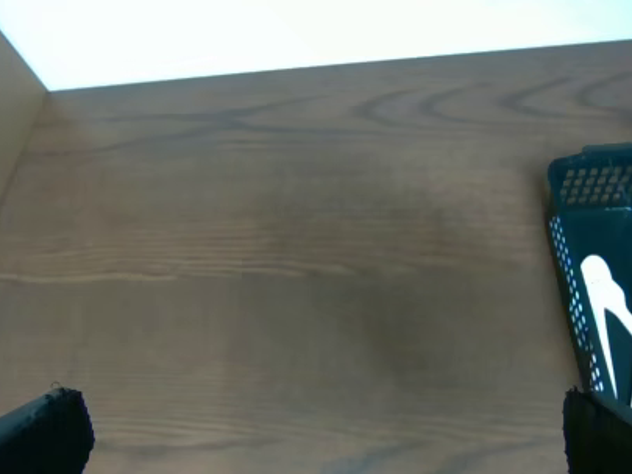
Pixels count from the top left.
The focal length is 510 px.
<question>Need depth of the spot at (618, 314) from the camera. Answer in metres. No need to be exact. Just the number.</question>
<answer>0.51</answer>
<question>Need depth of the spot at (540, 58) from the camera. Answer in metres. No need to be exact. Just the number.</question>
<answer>0.71</answer>
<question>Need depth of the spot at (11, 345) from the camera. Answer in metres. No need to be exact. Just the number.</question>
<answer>0.61</answer>
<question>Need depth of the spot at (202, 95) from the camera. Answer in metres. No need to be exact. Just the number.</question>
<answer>0.77</answer>
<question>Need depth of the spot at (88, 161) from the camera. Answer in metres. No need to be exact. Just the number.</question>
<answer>0.74</answer>
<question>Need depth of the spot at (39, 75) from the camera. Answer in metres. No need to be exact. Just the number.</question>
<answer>0.81</answer>
